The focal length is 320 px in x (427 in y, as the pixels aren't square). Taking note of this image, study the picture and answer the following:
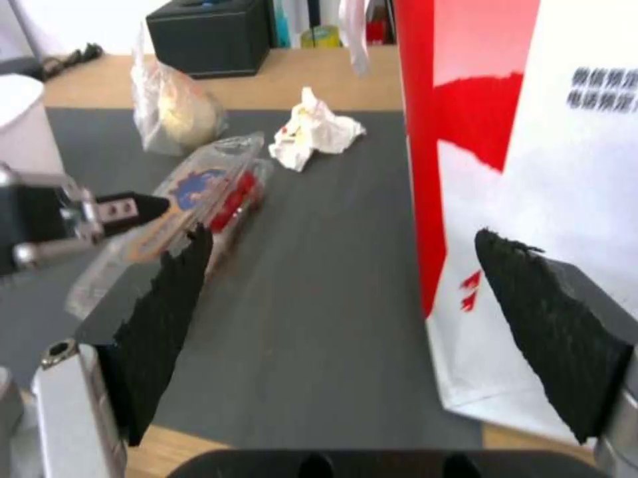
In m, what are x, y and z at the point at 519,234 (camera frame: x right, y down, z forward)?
(0.093, -0.002, 0.150)

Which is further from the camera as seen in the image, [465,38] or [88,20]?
[88,20]

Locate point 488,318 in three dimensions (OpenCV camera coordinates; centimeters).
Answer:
(9.3, 3.3, 17.8)

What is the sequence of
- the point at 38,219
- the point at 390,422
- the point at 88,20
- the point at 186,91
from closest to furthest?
1. the point at 38,219
2. the point at 390,422
3. the point at 186,91
4. the point at 88,20

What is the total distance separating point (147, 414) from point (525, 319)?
10.8cm

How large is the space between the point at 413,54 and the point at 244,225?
0.232 m

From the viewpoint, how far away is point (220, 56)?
640mm

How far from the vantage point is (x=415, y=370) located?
0.794 feet

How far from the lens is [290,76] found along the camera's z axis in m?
0.631

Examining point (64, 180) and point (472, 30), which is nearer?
point (472, 30)

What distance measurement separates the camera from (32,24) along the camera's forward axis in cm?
86.7

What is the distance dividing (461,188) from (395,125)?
0.324 metres

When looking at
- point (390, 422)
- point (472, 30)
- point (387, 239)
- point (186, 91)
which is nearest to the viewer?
point (472, 30)

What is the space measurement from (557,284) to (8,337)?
41.1cm

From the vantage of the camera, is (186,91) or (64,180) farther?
(186,91)

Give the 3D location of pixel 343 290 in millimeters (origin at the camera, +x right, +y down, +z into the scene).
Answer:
(20, 35, 293)

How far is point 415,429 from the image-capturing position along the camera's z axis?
0.216m

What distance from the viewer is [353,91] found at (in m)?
0.563

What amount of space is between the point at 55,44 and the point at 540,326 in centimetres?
120.3

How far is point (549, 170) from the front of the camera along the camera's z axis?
0.134 meters

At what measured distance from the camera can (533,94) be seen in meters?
0.127

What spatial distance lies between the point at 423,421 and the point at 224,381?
0.485 feet

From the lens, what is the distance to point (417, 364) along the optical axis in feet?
0.800
